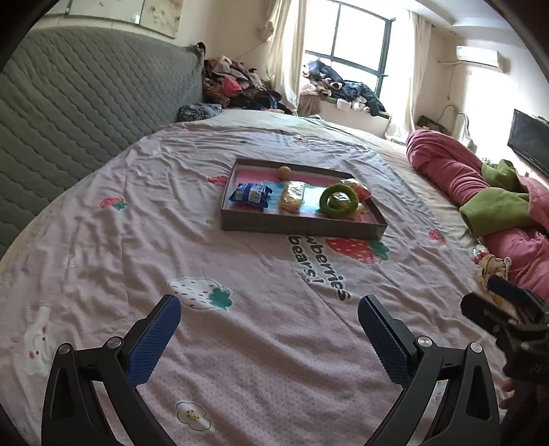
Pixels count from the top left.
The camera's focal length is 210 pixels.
Is the yellow packet at (292, 196) more than 8.2 in from where the picture was taken? Reply YES or NO. Answer: YES
Estimate the distance between the camera and the blue snack packet at (250, 195). A rough figure will do. Answer: About 15 in
I wonder if the small round nut at (284, 172) is further away from the camera than the shallow dark tray at (302, 226). Reply YES or NO. Answer: YES
Could you estimate how far the pink strawberry-print sheet at (240, 274) is from the camera? A rough figure will do. Answer: About 11 in
Along the viewing direction, how far away is the surface at (366, 183)? A rough figure will do. Answer: About 22 in
Could you estimate how far the surface at (368, 72) is from the camera? A rough figure will do. Answer: About 98 in
